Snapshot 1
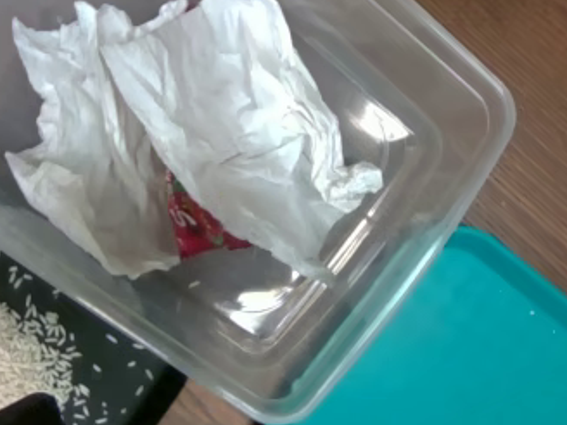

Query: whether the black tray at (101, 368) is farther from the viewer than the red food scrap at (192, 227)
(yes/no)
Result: Yes.
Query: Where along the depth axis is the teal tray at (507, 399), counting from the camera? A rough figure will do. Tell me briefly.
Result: Maybe 35cm.
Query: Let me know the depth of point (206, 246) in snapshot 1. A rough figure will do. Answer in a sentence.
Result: I'd say 28cm.
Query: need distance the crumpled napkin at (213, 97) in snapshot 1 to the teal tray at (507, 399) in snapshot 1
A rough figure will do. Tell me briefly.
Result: Looks like 26cm.
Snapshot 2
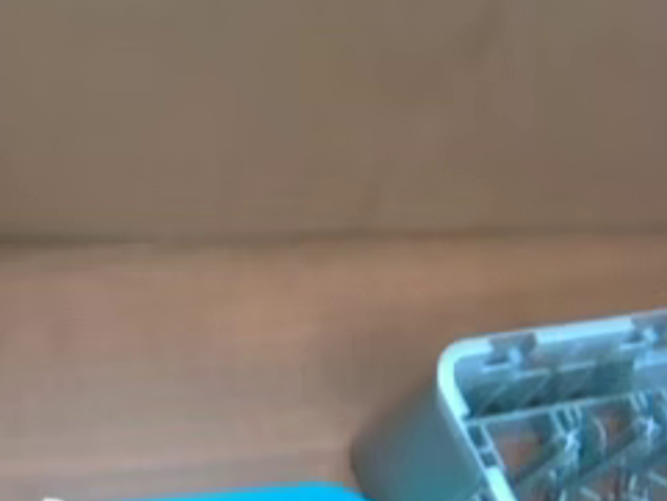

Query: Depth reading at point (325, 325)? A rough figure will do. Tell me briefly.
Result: Around 61cm.
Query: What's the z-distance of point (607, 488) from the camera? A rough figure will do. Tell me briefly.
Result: Approximately 59cm.
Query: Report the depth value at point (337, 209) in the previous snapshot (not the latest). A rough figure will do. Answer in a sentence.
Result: Point (337, 209) in the previous snapshot (not the latest) sits about 32cm away.
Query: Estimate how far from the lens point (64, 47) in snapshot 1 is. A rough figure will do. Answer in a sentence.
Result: It's about 32cm away.
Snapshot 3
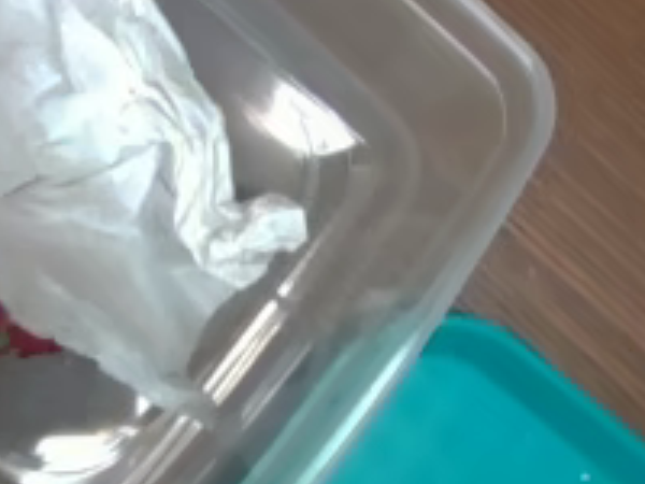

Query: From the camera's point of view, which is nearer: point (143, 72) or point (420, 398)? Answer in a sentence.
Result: I'd say point (143, 72).
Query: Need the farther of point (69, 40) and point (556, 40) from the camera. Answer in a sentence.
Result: That's point (556, 40).
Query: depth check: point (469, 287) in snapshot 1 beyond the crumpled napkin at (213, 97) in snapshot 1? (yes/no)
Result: Yes.
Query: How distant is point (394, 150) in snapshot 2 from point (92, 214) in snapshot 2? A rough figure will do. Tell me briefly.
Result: 19cm
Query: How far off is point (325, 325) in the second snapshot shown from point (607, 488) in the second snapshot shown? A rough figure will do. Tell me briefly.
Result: roughly 20cm
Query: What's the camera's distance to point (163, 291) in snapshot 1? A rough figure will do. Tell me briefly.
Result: 32cm.
